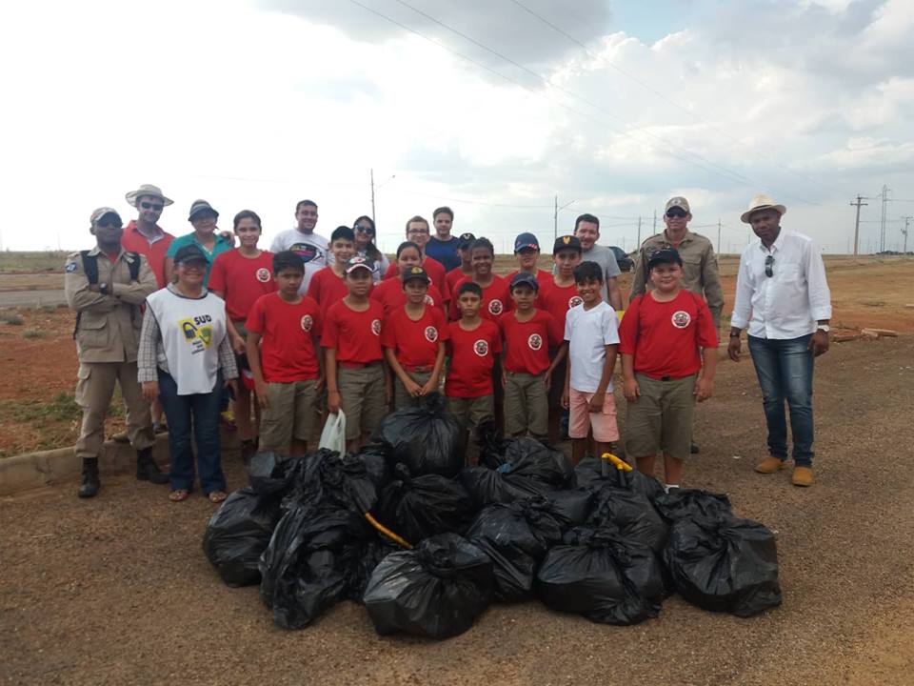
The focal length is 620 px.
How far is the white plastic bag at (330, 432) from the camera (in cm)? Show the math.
Opposite edges: (340, 409), (340, 455)
Actual size ≈ 31.5 cm
Size in the image = 455 − 409 = 46 px
Distance = focal length × actual size ÷ size in the image = 620 × 31.5 ÷ 46 = 424.6 cm
